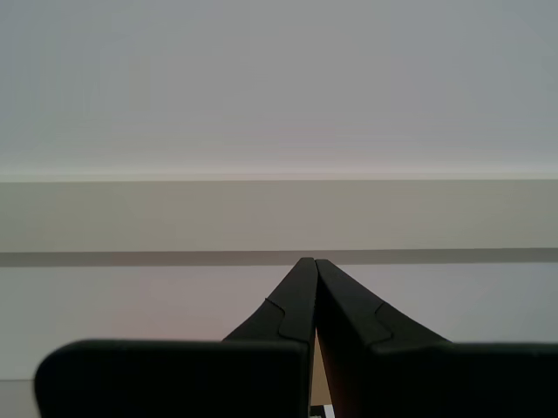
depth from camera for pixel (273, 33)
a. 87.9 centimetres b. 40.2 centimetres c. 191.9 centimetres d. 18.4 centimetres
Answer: b
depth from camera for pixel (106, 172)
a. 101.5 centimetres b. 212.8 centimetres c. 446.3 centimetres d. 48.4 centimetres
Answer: d
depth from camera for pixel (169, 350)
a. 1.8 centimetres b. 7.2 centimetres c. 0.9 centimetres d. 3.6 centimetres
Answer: d
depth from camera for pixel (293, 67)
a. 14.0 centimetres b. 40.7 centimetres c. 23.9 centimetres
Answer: b
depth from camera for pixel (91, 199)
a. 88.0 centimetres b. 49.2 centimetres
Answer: b
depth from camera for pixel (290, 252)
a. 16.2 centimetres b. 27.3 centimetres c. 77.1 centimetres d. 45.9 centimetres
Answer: d
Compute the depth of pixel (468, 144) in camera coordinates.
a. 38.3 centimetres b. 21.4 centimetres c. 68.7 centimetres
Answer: a
